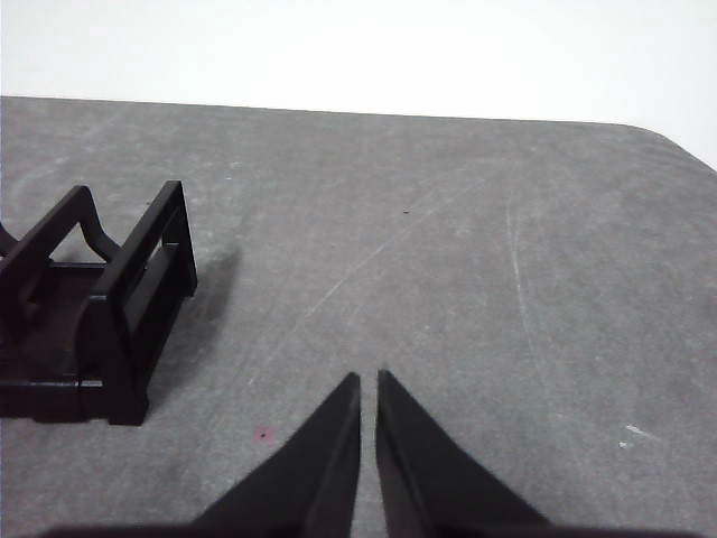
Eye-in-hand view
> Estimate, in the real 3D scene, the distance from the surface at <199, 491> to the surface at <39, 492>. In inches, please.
Roughly 2.7 inches.
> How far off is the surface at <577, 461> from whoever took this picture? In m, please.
The depth is 0.248 metres.
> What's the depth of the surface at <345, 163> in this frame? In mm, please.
549 millimetres or so.
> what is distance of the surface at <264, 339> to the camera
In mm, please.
Looks like 309 millimetres.
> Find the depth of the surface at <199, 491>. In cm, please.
22.4 centimetres or so.
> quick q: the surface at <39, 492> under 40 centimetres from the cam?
Yes.
